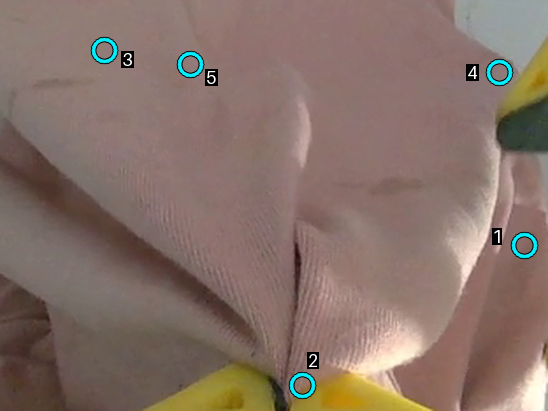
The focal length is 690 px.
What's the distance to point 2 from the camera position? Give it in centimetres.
about 8.6 centimetres

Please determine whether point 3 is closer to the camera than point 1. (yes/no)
yes

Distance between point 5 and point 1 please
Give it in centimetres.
about 18.1 centimetres

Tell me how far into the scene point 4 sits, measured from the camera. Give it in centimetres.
about 37.4 centimetres

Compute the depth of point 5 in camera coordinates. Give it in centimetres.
about 29.6 centimetres

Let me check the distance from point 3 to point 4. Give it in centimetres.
about 21.3 centimetres

